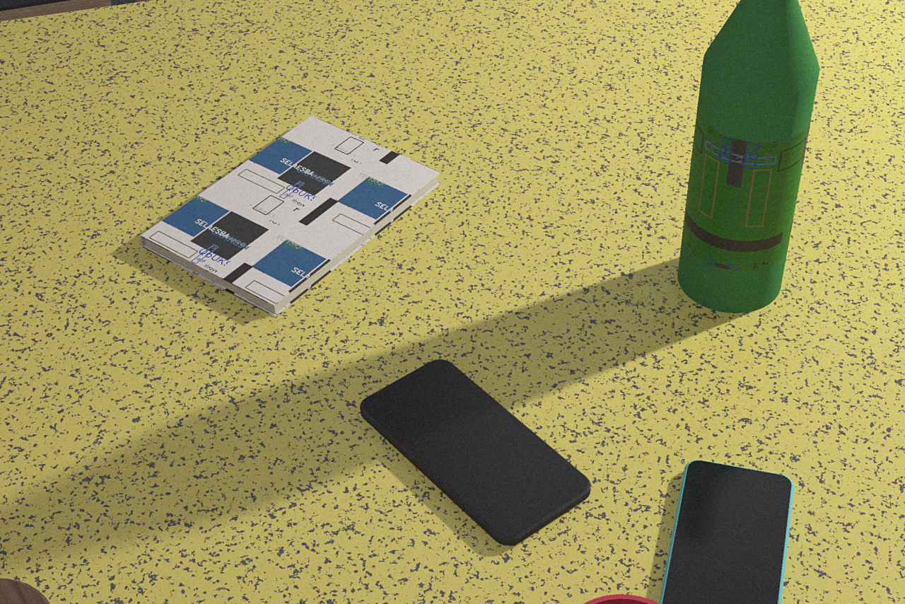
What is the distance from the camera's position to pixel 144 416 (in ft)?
3.336

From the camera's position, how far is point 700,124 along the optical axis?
3.339ft

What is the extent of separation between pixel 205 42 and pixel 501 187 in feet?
1.127

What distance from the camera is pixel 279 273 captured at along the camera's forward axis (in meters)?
1.110

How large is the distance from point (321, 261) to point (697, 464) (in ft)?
1.065

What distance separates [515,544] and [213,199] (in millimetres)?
406

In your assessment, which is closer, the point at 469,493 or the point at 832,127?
the point at 469,493

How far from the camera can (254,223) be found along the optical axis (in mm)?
1155

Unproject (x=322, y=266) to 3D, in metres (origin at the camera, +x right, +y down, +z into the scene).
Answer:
(-0.096, -0.026, 1.116)

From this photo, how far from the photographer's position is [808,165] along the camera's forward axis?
4.020 feet

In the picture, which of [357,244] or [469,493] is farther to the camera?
[357,244]

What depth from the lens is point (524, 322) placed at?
1.086 m

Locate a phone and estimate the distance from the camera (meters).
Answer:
[476, 451], 0.979 meters

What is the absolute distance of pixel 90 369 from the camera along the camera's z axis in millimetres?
1052

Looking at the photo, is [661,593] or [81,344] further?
[81,344]

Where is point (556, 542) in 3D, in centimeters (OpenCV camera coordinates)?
(6.4, 14.8, 93.3)

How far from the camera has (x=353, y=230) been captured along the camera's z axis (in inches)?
45.17

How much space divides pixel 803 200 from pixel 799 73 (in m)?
0.237
